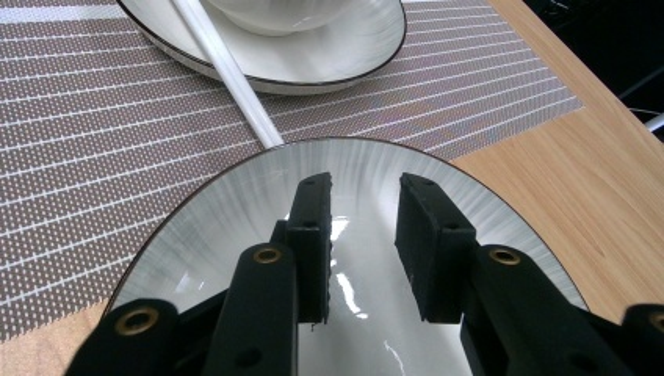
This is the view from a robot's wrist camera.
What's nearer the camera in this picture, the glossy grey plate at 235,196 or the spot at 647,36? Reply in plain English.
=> In the comparison between the glossy grey plate at 235,196 and the spot at 647,36, the closer to the camera is the glossy grey plate at 235,196.
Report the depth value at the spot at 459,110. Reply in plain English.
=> The spot at 459,110 appears at a camera distance of 0.250 m.
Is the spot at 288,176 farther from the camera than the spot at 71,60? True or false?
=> false
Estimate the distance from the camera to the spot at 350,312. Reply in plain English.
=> The spot at 350,312 appears at a camera distance of 0.141 m.
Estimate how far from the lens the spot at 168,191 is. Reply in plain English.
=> The distance from the camera to the spot at 168,191 is 0.153 m.
